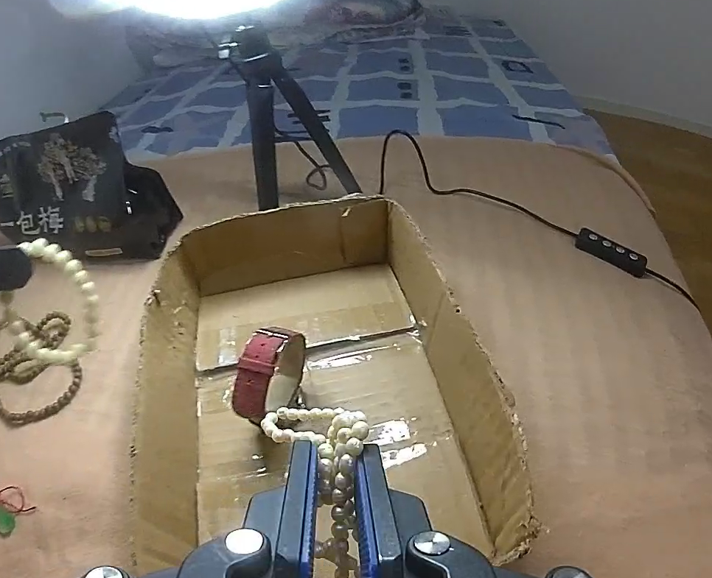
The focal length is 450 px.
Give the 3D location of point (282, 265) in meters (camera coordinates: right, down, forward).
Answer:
(-0.057, -0.019, 0.350)

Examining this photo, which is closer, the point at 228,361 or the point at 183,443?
the point at 183,443

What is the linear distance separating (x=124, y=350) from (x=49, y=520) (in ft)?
0.48

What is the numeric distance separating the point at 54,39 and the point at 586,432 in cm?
111.4

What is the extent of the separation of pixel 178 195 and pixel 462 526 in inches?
17.42

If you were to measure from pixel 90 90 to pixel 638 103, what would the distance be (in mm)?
1813

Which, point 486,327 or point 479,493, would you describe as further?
point 486,327

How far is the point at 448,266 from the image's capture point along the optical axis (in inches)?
14.36

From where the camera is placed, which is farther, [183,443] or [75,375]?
[75,375]

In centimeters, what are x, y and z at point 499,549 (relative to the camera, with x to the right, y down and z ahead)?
(7.4, 12.7, 19.0)

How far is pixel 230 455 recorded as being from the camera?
249mm

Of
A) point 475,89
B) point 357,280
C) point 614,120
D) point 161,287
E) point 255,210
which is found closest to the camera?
point 161,287

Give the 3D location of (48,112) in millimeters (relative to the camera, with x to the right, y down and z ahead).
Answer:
(-632, -393, 740)

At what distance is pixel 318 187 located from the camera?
46.5 cm

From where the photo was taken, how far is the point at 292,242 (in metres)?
0.34

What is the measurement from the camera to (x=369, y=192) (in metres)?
0.45

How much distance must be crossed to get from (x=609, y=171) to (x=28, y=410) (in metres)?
0.65

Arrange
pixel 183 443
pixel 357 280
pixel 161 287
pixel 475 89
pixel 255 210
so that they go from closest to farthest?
pixel 183 443 → pixel 161 287 → pixel 357 280 → pixel 255 210 → pixel 475 89

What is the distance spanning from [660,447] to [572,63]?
157.2 centimetres

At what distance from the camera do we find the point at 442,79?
0.75 metres

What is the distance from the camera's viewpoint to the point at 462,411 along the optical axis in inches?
9.59

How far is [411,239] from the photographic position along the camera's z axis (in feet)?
1.00

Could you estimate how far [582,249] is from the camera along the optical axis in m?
0.37
